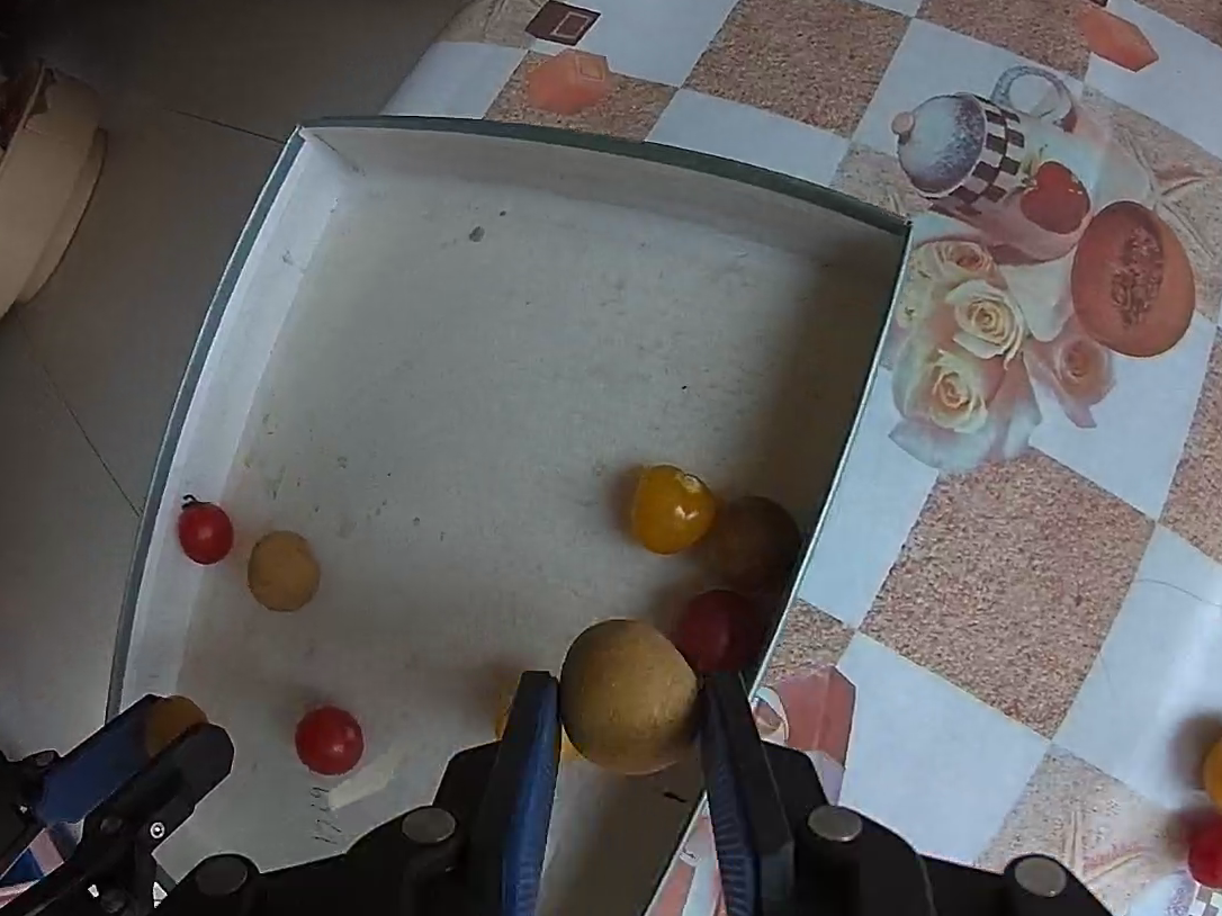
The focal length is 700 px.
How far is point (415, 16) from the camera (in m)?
1.00
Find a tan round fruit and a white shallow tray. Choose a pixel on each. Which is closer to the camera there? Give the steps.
Tan round fruit: pixel (628, 684), depth ≈ 11.2 cm
White shallow tray: pixel (452, 333), depth ≈ 21.0 cm
Compare the depths: 11.2 < 21.0
Answer: tan round fruit
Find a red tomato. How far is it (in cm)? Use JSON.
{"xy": [328, 739], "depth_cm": 18.9}
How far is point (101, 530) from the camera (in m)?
1.13
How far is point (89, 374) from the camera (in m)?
1.21
